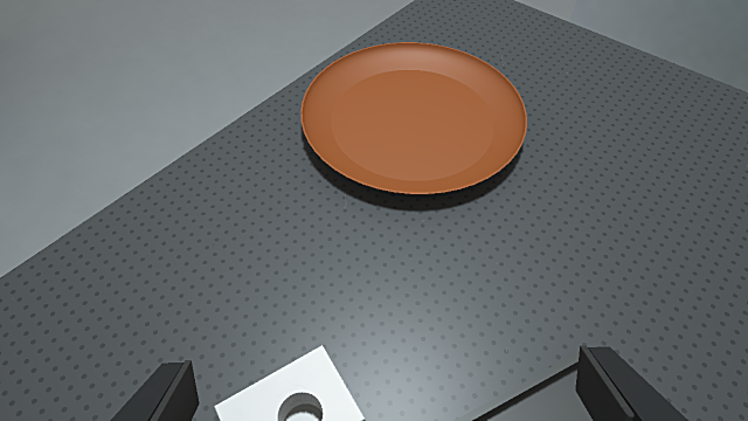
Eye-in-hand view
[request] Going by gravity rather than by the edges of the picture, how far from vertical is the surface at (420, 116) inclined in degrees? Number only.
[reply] 90
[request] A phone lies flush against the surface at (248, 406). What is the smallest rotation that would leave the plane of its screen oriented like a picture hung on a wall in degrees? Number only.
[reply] 90
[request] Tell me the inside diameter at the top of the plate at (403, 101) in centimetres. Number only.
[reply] 19.1
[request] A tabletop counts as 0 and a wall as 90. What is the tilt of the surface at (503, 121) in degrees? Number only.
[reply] 21
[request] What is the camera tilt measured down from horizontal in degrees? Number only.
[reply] 52
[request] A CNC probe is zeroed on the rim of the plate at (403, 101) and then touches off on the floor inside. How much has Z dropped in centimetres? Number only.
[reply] 1.4
